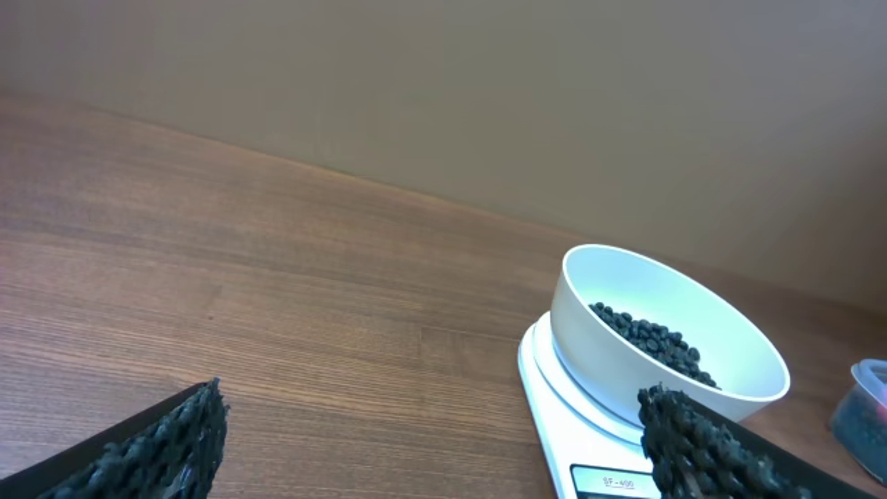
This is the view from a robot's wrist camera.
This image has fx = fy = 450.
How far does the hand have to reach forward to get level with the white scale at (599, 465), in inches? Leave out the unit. 5.0
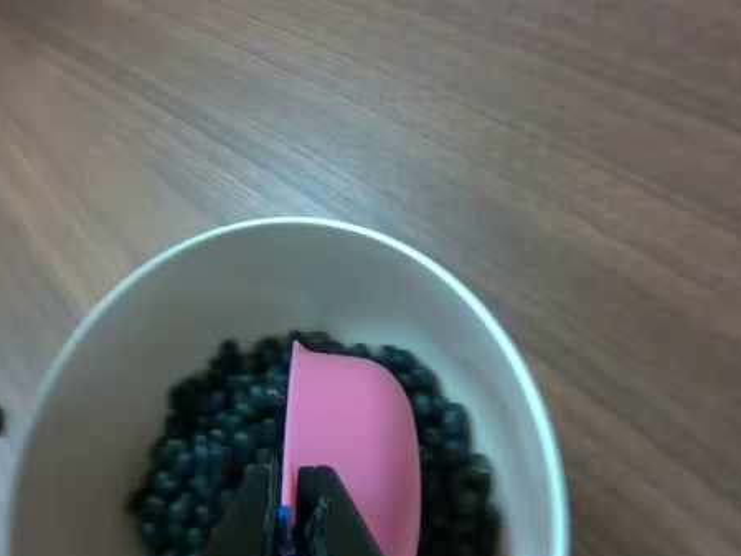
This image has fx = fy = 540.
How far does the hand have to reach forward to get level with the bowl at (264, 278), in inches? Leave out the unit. 4.5
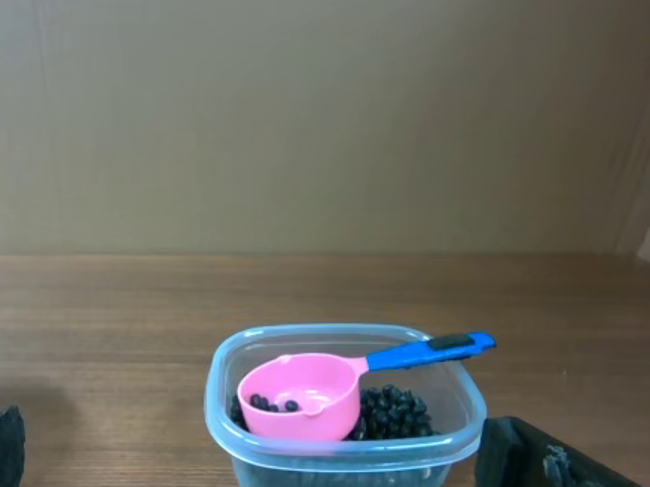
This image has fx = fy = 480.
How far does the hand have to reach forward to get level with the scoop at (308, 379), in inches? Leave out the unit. 7.1
